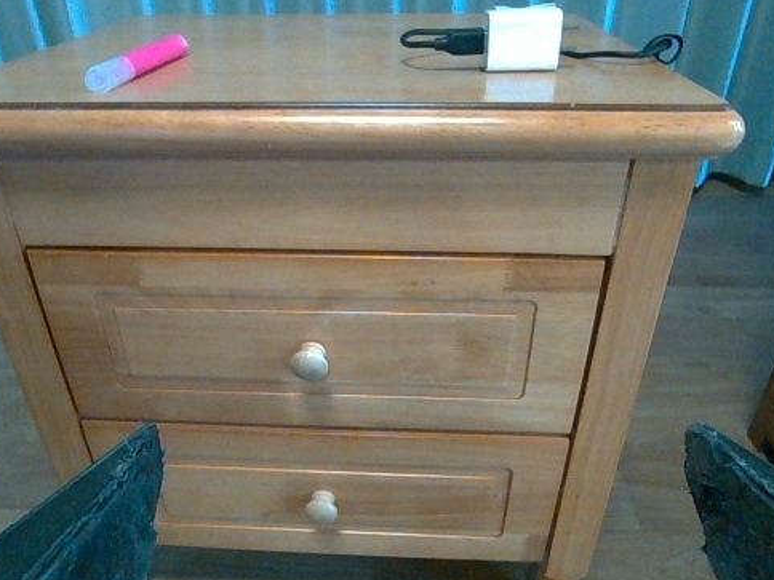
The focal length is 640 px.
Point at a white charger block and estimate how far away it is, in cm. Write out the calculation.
Location: (525, 35)
Edges: (486, 37), (560, 37)
Span in the image = 560 - 486 = 74 px
True span ≈ 4.7 cm
Depth = focal length × true span / span in the image = 640 × 4.7 / 74 = 40.6 cm
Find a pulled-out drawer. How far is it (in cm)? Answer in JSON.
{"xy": [248, 486], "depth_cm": 51.2}
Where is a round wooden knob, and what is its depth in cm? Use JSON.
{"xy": [307, 363], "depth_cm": 41.7}
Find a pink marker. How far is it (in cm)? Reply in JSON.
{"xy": [106, 75], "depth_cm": 36.9}
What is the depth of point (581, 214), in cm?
36.6
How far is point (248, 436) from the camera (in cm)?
48.2
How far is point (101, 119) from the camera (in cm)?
34.7
